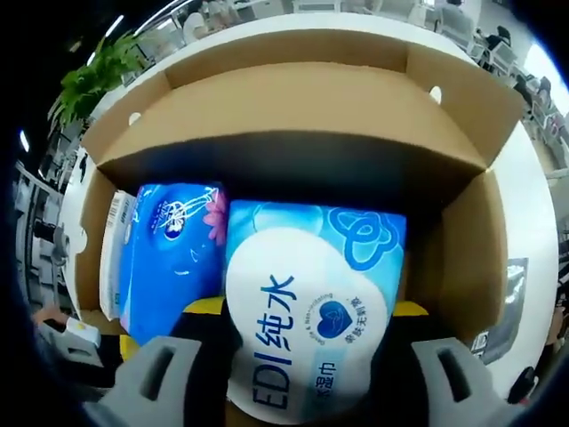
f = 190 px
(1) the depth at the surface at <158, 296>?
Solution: 3.3 inches
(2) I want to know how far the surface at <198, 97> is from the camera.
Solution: 4.3 inches
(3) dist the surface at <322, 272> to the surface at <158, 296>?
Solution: 3.9 inches
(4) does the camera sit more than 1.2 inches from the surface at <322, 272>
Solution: Yes
